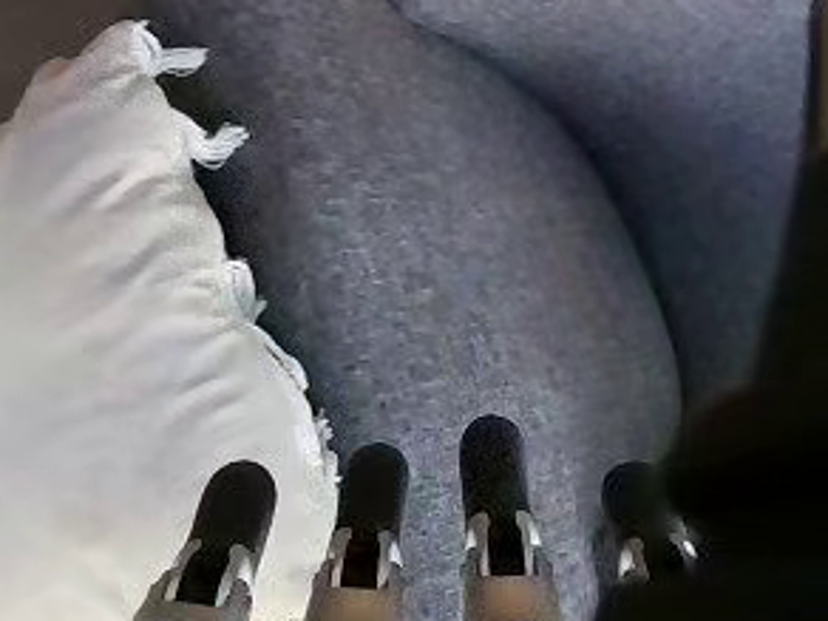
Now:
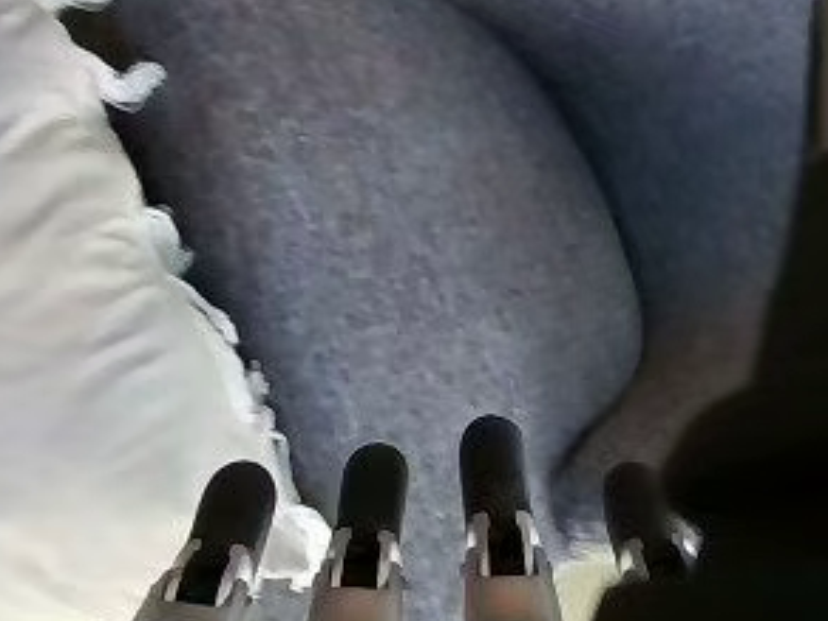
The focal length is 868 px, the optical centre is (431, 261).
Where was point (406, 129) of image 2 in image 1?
[465, 193]
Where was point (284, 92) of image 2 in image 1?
[357, 157]
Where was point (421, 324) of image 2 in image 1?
[476, 379]
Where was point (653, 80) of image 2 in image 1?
[693, 154]
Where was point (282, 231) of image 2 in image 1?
[351, 285]
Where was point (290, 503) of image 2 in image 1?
hidden
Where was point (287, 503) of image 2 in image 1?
hidden
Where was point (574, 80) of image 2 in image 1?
[616, 151]
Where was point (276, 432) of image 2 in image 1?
[340, 475]
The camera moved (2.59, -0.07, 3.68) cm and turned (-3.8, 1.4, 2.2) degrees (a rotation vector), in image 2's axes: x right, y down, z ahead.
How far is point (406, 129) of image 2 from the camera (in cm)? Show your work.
In image 1: (465, 193)
Lens distortion: small
With the camera's turn undone = (465, 193) rotated by (3.8, -1.4, -2.2) degrees = (440, 134)
Parallax in x = 440 - 406 = 34 px
Pixels from centre = 440 - 431 = 9 px
Depth = (focal length · move right - pixels from centre · move ahead) / parallax = (868 · 2.59 - 9 · 3.68) / 34 = (2248.12 - 33.12) / 34 = 2215 / 34 = 65.1 cm
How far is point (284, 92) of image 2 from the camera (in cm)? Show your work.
In image 1: (357, 157)
Lens distortion: small
With the camera's turn undone = (357, 157) rotated by (3.8, -1.4, -2.2) degrees = (330, 101)
Parallax in x = 330 - 284 = 46 px
Pixels from centre = 330 - 431 = -101 px
Depth = (focal length · move right - pixels from centre · move ahead) / parallax = (868 · 2.59 - (-101) · 3.68) / 46 = (2248.12 - (-371.68)) / 46 = 2619.8 / 46 = 57.0 cm
